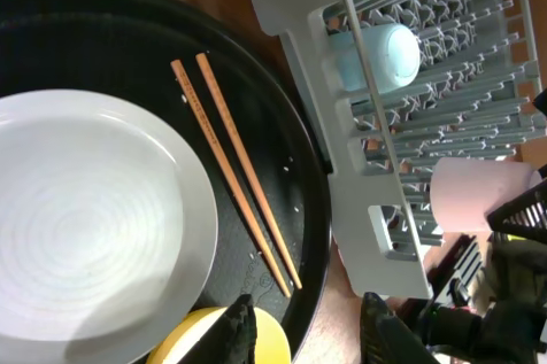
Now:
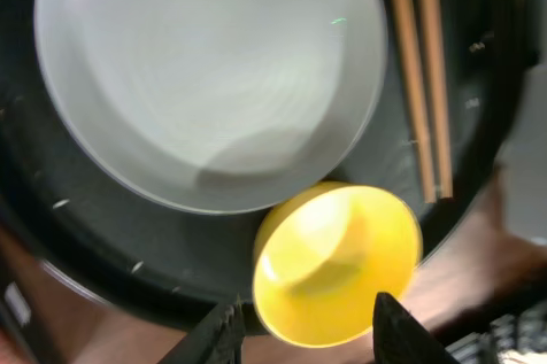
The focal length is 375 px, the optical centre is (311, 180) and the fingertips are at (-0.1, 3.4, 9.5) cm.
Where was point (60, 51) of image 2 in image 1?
out of view
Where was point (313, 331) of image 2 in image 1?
out of view
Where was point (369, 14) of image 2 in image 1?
[197, 172]
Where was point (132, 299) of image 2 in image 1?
out of view
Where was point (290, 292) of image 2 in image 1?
out of view
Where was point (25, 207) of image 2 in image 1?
out of view
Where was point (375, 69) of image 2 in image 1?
[211, 209]
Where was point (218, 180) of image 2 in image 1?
[89, 346]
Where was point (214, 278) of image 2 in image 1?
out of view
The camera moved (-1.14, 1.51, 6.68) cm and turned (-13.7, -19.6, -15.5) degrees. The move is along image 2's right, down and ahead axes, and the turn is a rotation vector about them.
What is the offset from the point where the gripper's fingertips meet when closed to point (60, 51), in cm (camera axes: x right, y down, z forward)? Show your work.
Match in image 1: out of view, so can't triangulate
Estimated depth ≈ 18.5 cm
Right of the camera ≈ -12.6 cm
Down from the camera ≈ -6.5 cm
From the fingertips = (right, down, depth) - fingertips = (-12.6, -6.5, 18.5) - (-0.1, 3.4, 9.5) = (-12.5, -9.9, 9.0) cm
Would the fingertips close on that exact spot? no
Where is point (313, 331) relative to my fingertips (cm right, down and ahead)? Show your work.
Match in image 1: out of view, so can't triangulate
Estimated depth ≈ 26.8 cm
Right of the camera = (x - centre x) * depth / focal length = (313 - 311) * 26.8 / 375 = 0.1 cm
Down from the camera = (y - centre y) * depth / focal length = (331 - 180) * 26.8 / 375 = 10.8 cm
From the fingertips = (right, down, depth) - fingertips = (0.1, 10.8, 26.8) - (-0.1, 3.4, 9.5) = (0.2, 7.4, 17.3) cm
Would the fingertips close on that exact spot? no
